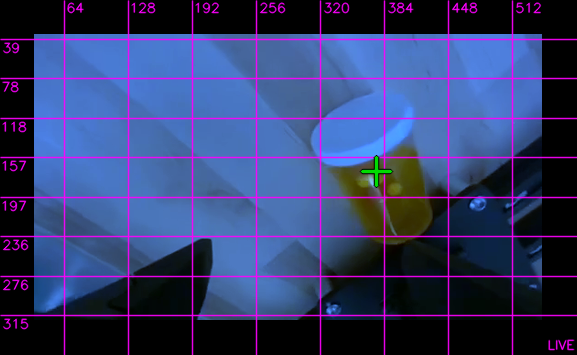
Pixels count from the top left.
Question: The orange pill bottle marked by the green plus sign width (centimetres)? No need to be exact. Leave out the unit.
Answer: 4

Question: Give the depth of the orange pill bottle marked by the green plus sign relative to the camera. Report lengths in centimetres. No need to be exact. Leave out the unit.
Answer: 13

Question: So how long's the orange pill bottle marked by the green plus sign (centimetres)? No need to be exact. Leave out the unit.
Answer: 8

